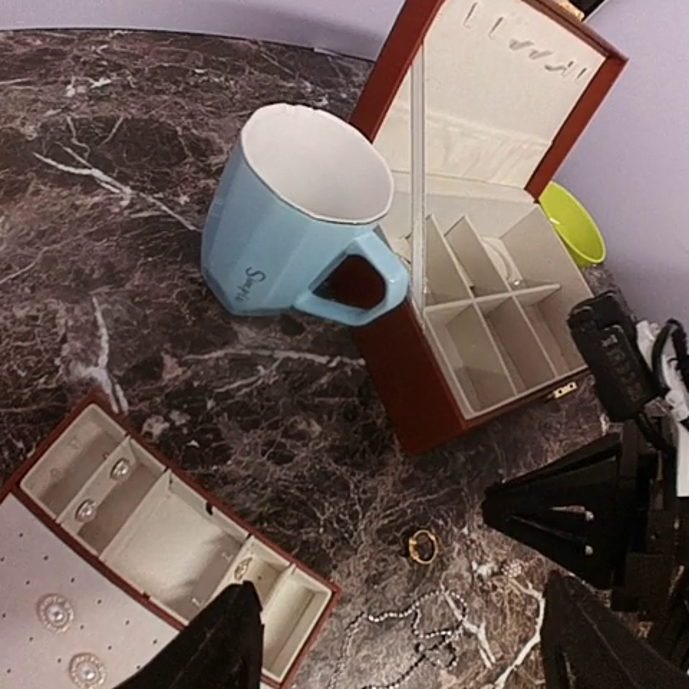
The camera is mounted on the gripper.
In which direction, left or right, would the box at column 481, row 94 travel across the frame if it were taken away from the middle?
right
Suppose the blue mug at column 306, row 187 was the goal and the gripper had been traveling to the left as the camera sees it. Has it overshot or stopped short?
stopped short
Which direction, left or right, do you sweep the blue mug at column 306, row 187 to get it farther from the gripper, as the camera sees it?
left
